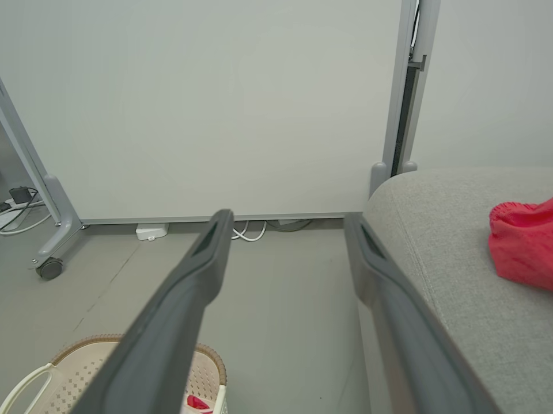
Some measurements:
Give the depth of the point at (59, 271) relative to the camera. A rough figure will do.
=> 83 cm
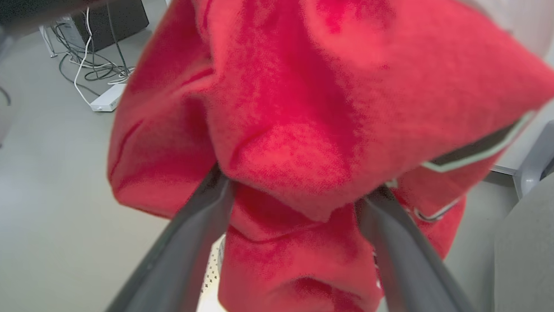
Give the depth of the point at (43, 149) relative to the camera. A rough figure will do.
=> 99 cm
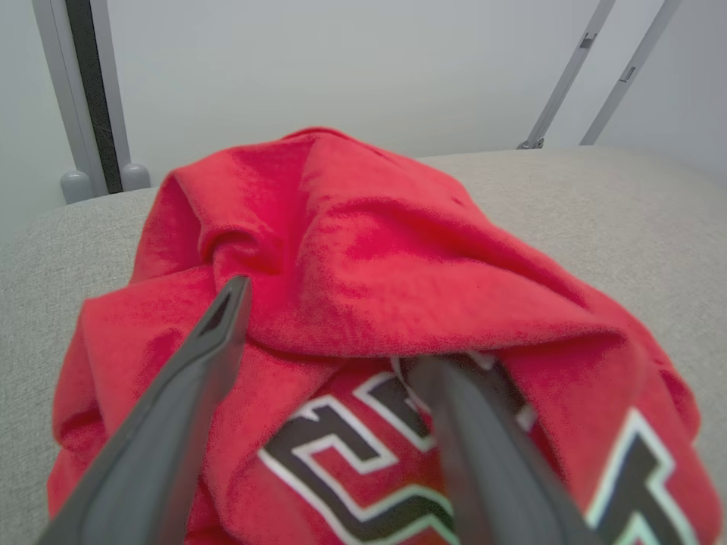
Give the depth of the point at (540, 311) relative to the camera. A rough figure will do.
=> 8 cm
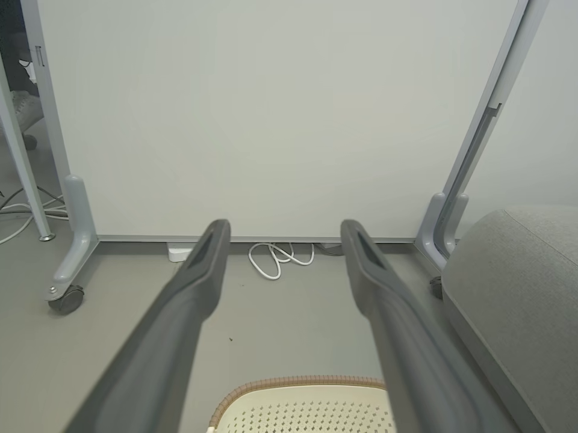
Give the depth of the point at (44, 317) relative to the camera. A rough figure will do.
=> 63 cm
